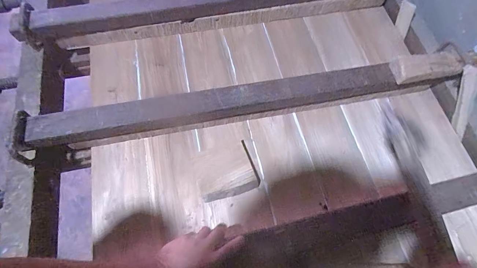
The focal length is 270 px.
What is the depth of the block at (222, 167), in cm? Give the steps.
Edges: (196, 180), (254, 164)
Real span ≈ 14.2 cm
Apparent span = sqrt((254 - 196)^2 + (180 - 164)^2) = 60 px
Depth = focal length * real span / apparent span = 270 * 14.2 / 60 = 63.9 cm
